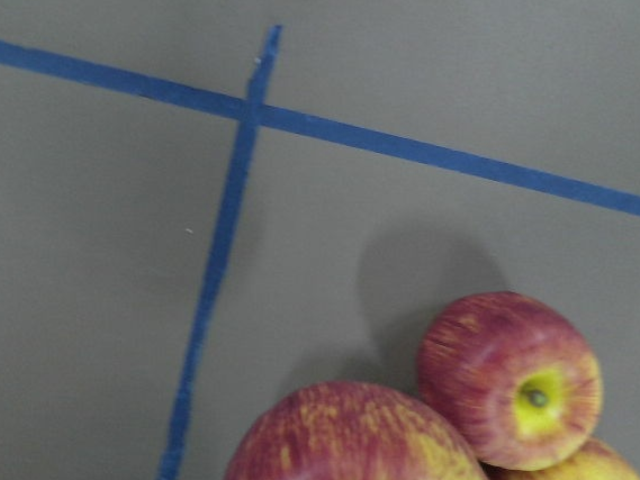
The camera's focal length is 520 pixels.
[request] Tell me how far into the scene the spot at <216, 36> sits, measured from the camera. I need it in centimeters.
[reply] 22.9 centimeters or so.
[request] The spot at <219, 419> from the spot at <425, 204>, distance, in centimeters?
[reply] Around 14.2 centimeters, point to point.
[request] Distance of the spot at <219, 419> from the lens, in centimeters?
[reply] It's about 24.7 centimeters away.
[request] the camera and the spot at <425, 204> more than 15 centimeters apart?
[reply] yes
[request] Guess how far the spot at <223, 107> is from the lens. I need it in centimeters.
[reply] The spot at <223, 107> sits about 23.2 centimeters away.
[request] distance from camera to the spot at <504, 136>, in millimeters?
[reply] Estimated at 253 millimeters.
